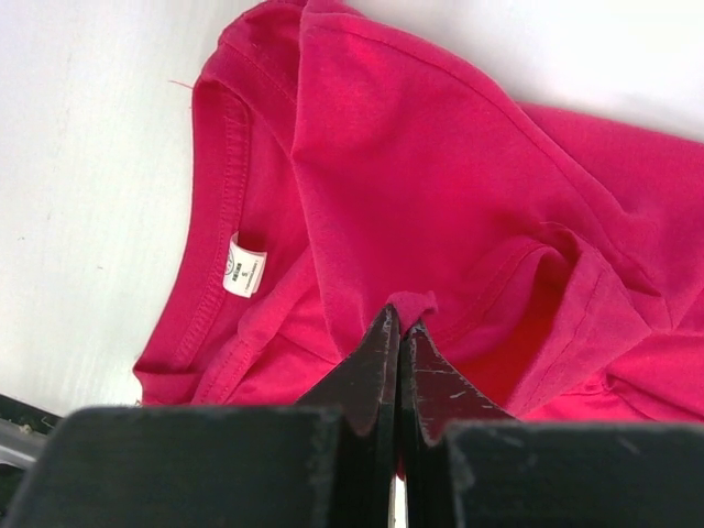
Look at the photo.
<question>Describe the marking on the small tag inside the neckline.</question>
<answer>Dark printed text and a round logo</answer>
<question>Is the shirt @ <584, 220> more distant from the camera than 500 mm? Reply YES or NO.</question>
<answer>NO</answer>
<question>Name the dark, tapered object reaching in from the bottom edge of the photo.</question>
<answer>A gripper</answer>
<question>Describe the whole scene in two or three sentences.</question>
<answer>A bright pinkish-red garment lies crumpled on a white surface, with a small white label inside its neckline. Dark gripper jaws at the bottom of the view are pinching a bit of the fabric. A dark area with a grey object shows at the lower left edge.</answer>
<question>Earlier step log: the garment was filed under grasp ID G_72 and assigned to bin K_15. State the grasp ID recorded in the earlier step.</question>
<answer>G_72</answer>
